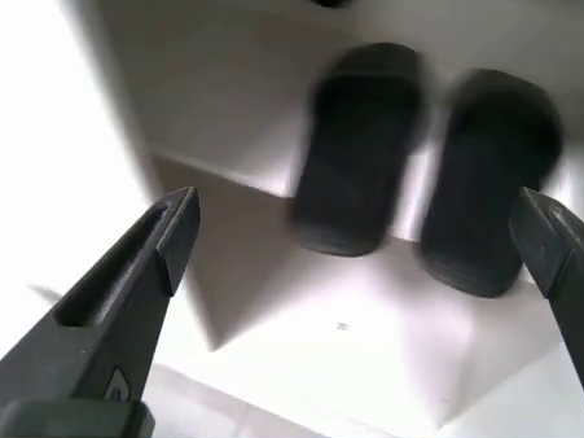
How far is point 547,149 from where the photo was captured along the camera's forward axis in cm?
30.8

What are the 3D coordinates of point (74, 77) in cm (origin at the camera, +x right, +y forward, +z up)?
(-11.1, 22.8, 7.3)

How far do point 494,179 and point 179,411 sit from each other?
52.6 cm

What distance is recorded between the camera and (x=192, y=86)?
16.27 inches

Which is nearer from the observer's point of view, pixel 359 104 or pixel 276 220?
pixel 359 104

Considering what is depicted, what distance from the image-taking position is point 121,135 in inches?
9.99

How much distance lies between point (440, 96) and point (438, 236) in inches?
7.40

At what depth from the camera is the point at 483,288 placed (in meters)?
0.28

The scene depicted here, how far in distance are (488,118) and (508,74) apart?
0.322 ft

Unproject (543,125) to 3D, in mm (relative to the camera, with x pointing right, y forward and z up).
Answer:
(196, 313, 74)

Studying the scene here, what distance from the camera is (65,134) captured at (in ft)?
0.90

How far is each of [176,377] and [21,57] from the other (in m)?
0.52

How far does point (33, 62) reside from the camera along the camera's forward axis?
0.23 meters

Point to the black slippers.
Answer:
(479,191)

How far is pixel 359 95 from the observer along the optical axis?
0.35 m

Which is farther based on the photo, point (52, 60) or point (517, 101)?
point (517, 101)

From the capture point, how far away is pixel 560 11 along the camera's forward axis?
1.091 ft

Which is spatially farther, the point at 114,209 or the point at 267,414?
the point at 267,414
